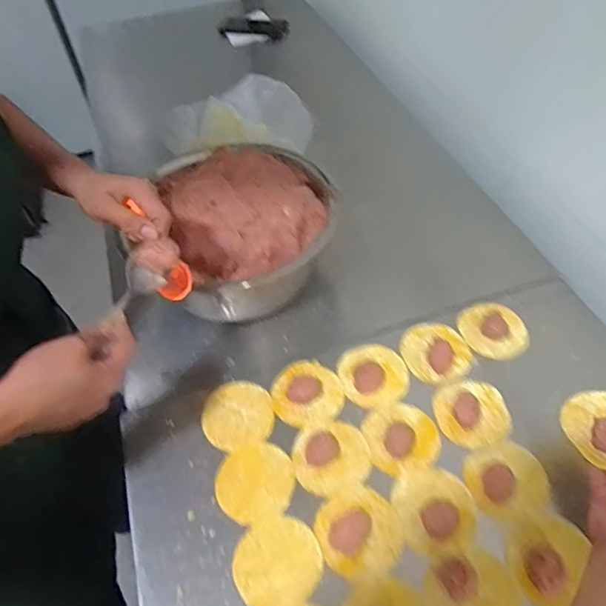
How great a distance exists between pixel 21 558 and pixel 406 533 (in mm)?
513

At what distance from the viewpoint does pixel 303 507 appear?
527 millimetres

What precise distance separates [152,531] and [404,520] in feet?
0.837

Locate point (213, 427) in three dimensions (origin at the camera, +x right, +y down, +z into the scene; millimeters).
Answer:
(-102, 143, 591)

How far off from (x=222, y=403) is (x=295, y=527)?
16.6cm

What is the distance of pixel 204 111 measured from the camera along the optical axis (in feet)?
3.038

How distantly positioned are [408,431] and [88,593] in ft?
1.790

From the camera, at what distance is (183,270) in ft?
1.752

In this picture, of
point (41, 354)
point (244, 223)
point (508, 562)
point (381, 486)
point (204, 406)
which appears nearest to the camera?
point (41, 354)

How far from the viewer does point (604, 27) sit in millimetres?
1122

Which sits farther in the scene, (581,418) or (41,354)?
(581,418)

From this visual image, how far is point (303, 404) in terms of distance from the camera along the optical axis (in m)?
0.600

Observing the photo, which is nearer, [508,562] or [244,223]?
[508,562]

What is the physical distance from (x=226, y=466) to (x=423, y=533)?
214 millimetres

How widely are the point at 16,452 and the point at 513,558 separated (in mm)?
560

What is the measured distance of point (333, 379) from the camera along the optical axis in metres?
0.632

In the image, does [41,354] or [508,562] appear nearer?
[41,354]

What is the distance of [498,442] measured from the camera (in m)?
0.563

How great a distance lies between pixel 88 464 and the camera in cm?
70.0

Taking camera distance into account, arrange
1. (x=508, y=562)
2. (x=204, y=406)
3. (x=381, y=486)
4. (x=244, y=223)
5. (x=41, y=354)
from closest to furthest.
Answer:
(x=41, y=354) < (x=508, y=562) < (x=381, y=486) < (x=204, y=406) < (x=244, y=223)

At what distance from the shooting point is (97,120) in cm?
170.9

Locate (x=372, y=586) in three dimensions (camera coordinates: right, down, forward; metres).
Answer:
(0.065, 0.265, 0.481)

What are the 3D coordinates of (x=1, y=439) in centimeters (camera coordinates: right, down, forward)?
(-21.8, 9.9, 37.2)
